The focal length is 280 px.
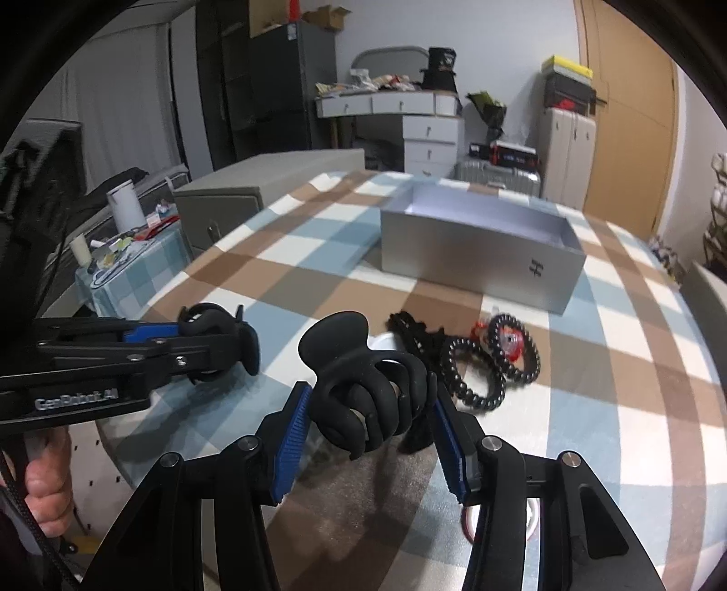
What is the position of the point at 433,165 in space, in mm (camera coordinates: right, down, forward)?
(380, -929, 1522)

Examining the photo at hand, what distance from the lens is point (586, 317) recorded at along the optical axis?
0.208 m

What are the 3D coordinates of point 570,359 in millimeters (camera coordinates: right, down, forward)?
(154, 34, 176)

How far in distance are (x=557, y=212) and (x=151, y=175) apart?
230.3 centimetres

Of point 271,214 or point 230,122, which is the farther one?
point 230,122

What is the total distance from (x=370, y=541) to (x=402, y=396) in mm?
82

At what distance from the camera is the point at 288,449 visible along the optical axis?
0.254ft

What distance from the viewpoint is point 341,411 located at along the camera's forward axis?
85 millimetres

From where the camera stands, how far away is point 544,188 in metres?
1.252

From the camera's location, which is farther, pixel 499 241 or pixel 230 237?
pixel 230 237

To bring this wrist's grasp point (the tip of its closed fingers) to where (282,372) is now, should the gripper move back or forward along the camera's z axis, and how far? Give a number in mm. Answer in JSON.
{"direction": "forward", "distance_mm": 53}

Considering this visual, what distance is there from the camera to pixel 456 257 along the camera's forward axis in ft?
0.737

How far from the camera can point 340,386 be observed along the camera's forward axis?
0.095 m

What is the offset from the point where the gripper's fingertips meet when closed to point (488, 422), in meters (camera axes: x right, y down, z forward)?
(0.068, 0.026, 0.018)

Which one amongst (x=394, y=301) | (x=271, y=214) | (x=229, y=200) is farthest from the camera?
(x=229, y=200)

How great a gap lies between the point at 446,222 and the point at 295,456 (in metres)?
0.195

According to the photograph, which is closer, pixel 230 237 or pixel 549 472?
pixel 549 472

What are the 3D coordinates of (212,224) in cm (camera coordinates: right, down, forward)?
(-36.2, -20.8, 54.2)

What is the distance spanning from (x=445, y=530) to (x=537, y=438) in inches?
3.03

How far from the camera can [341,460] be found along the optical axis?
0.136 m

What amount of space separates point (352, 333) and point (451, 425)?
0.050 m

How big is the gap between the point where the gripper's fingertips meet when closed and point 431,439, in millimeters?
44

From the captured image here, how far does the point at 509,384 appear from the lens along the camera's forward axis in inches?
6.53

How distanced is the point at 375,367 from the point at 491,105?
190.4 centimetres

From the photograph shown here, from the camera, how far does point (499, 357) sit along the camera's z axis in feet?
0.520

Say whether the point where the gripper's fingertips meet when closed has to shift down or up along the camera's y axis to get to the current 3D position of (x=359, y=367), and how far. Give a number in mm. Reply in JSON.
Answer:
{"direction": "up", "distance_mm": 19}

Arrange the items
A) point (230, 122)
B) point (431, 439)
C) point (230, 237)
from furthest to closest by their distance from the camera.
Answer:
1. point (230, 122)
2. point (230, 237)
3. point (431, 439)
